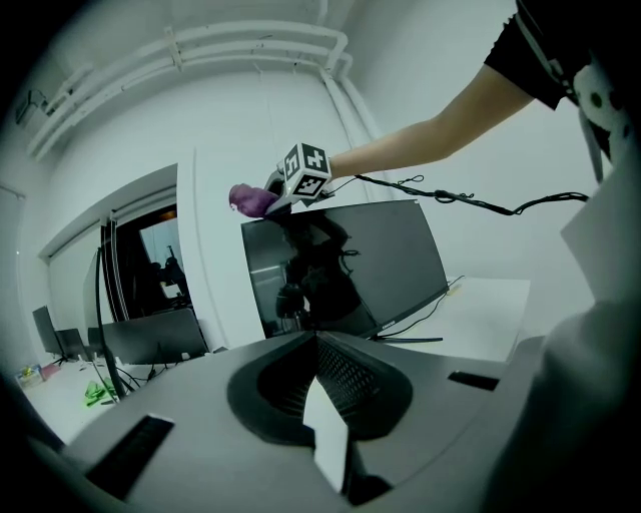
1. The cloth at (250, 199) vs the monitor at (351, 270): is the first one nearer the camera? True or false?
True
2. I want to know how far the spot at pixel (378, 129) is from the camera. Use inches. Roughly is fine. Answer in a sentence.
In this image, the depth of the spot at pixel (378, 129) is roughly 36 inches.
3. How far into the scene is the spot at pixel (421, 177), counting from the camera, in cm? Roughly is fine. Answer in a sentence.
The spot at pixel (421, 177) lies at roughly 82 centimetres from the camera.
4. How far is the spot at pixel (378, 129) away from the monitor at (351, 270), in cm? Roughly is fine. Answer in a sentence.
The monitor at (351, 270) lies at a distance from the spot at pixel (378, 129) of about 120 centimetres.
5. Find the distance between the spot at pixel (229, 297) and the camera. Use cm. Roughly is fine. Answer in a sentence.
The estimated depth of the spot at pixel (229, 297) from the camera is 66 centimetres.
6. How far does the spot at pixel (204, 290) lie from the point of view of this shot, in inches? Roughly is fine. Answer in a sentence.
Measured from the camera, the spot at pixel (204, 290) is 24 inches away.
